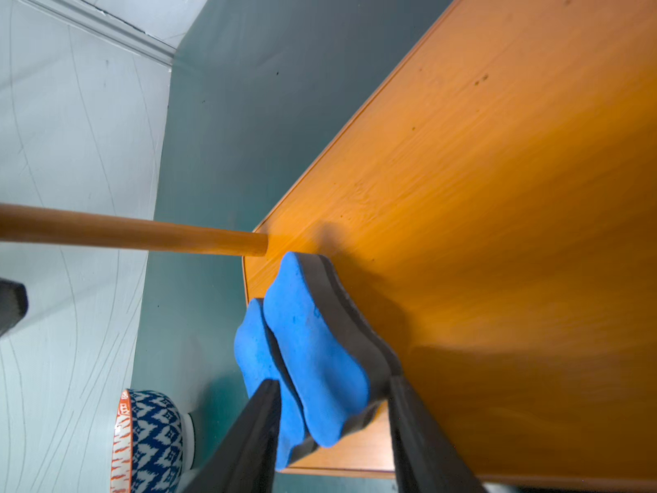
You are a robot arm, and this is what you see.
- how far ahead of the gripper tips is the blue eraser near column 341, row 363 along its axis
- About 0.3 inches, forward only.
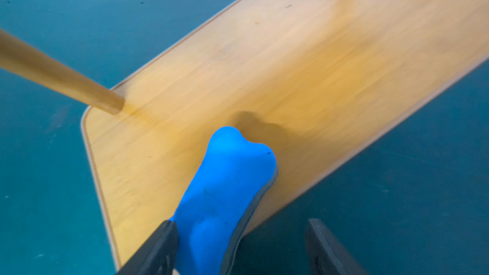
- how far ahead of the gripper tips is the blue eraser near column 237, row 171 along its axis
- About 0.7 inches, forward only.
